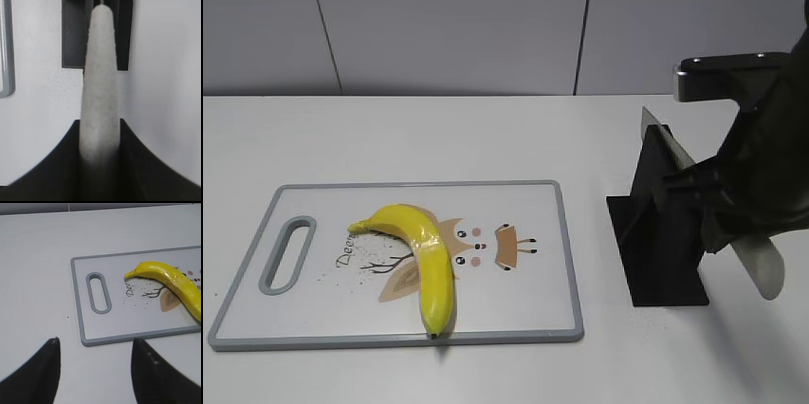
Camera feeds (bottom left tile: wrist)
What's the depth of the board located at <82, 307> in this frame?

41.9cm

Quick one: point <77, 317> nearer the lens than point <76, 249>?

Yes

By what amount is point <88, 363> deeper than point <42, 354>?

26.1cm

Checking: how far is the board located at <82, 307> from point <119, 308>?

7.2cm

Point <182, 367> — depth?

35.7cm

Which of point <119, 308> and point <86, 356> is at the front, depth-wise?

Point <86, 356>

